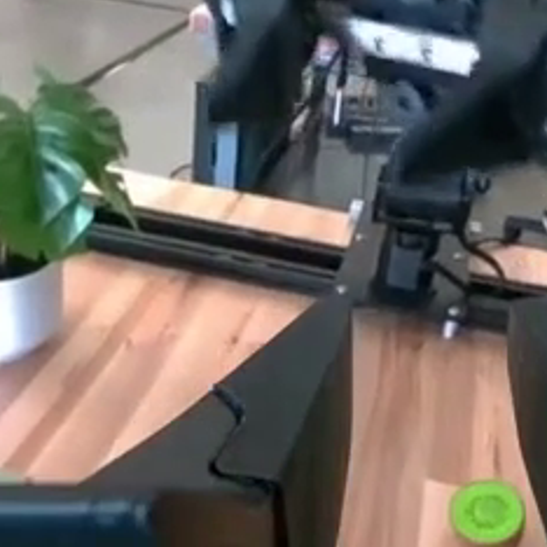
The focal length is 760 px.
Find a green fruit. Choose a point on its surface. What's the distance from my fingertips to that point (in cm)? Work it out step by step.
Where the fingertips would meet: pixel (432, 344), depth ≈ 11.0 cm
Green fruit: pixel (487, 515), depth ≈ 48.5 cm
Ahead = object depth − fingertip depth = 48.5 − 11.0 = 37.5 cm
Right of the fingertips ≈ 7.0 cm
Down from the fingertips ≈ 17.6 cm
Straight-line distance = √(ahead² + right² + down²) = √(37.5² + 7.0² + 17.6²) = 42.0 cm
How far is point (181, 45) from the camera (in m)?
4.256
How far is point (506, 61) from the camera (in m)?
0.246
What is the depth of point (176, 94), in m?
3.573
